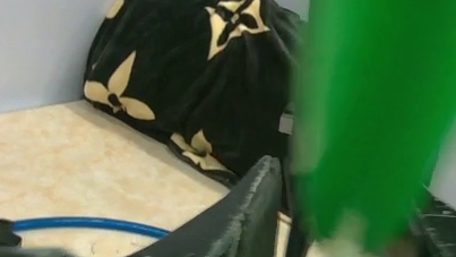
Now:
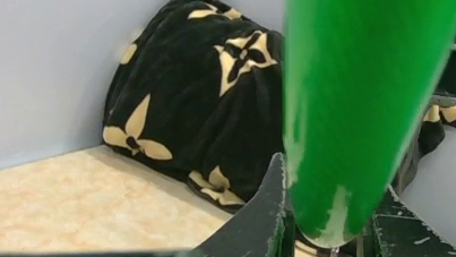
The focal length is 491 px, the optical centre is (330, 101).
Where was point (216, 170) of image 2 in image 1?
[199, 134]
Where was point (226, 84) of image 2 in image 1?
[216, 47]
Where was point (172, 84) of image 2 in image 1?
[159, 43]
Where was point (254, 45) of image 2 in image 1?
[246, 10]
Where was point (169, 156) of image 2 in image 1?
[151, 117]
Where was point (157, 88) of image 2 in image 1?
[144, 46]
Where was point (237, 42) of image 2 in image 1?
[229, 5]
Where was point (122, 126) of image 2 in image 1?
[105, 82]
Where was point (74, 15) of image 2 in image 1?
out of view
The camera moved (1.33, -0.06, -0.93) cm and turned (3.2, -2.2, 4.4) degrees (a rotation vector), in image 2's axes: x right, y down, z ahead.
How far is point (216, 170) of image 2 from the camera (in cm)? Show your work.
In image 1: (199, 134)
Lens distortion: small
With the camera's turn undone = (199, 134) rotated by (-3.2, 2.2, -4.4) degrees = (222, 170)
Shift in x = 222 - 216 = 6 px, too small to triangulate
Depth ≈ 83.1 cm
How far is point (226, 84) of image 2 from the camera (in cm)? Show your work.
In image 1: (216, 47)
Lens distortion: small
With the camera's turn undone = (216, 47) rotated by (-3.2, 2.2, -4.4) degrees = (233, 83)
Shift in x = 233 - 226 = 7 px, too small to triangulate
Depth ≈ 82.9 cm
